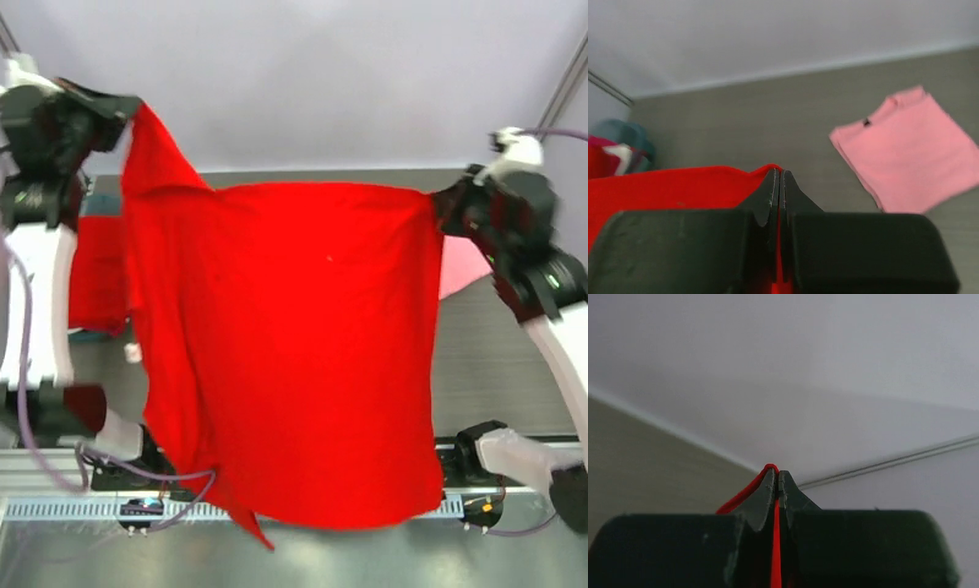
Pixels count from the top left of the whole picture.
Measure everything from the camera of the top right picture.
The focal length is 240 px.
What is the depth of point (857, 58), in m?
0.629
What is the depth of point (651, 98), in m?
0.858
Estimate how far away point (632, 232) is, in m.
0.033
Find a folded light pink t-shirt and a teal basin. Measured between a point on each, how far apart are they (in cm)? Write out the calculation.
Folded light pink t-shirt: at (909, 149), depth: about 48.5 cm
Teal basin: at (624, 138), depth: about 70.5 cm
Difference in the image plane: about 72.9 cm
Depth difference = 70.5 - 48.5 = 22.0 cm
Total distance = sqrt(difference in the image plane^2 + depth difference^2) = sqrt(72.9^2 + 22.0^2) = 76.1 cm
